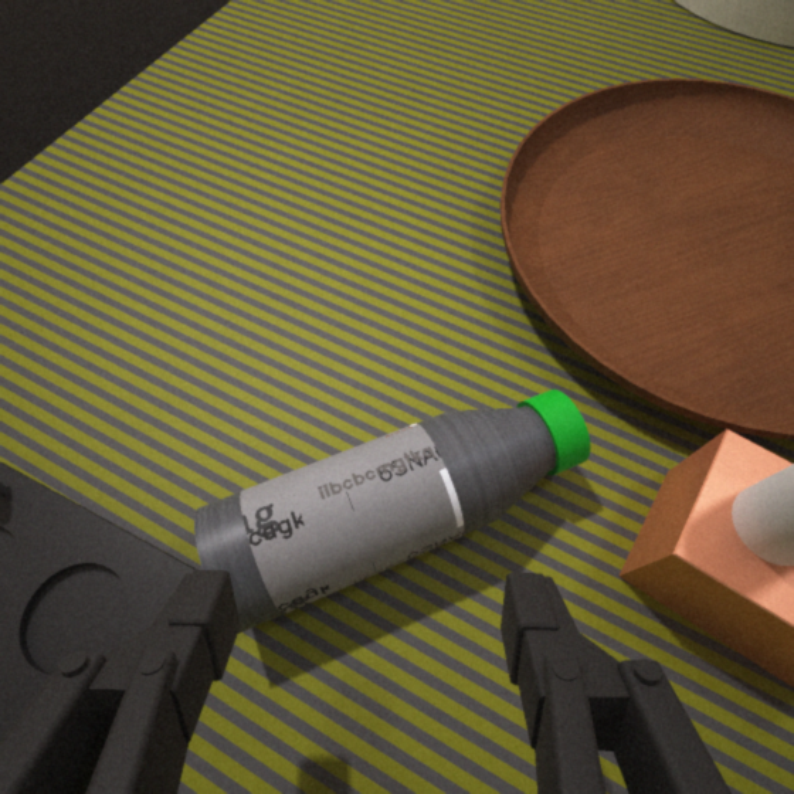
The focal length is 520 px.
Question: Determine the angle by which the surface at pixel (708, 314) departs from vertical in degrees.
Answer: 90°

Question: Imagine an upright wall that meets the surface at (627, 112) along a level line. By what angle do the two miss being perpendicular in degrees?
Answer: 37°

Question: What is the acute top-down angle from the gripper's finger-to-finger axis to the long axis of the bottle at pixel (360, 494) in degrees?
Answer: 24°

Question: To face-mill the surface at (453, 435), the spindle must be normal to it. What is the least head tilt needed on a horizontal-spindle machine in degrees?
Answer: 73°

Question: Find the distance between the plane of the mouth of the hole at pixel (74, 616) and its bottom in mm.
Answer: 4 mm

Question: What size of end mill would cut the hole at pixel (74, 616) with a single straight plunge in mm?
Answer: 36 mm

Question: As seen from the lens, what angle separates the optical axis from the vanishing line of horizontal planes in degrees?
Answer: 63°

